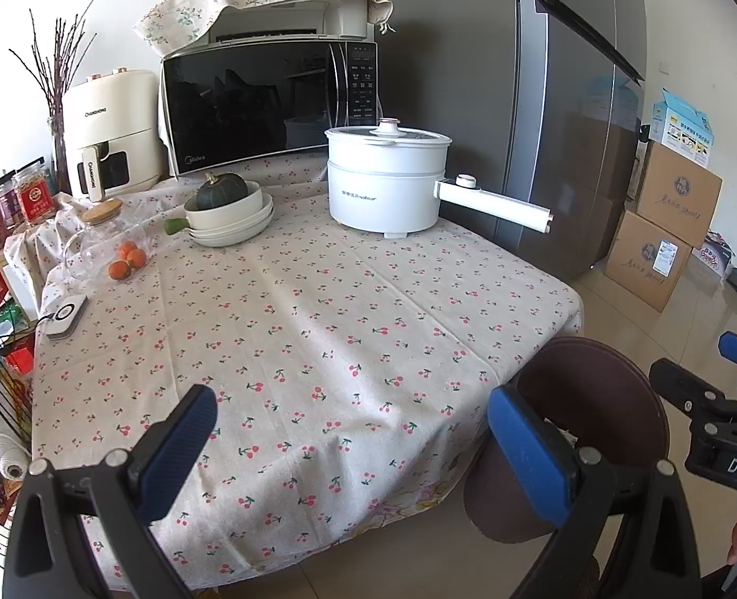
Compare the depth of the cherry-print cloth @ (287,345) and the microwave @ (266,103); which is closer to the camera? the cherry-print cloth
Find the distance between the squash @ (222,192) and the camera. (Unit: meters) 0.502 meters
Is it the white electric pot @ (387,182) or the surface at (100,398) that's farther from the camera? the white electric pot @ (387,182)
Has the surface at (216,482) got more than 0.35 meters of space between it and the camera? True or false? false
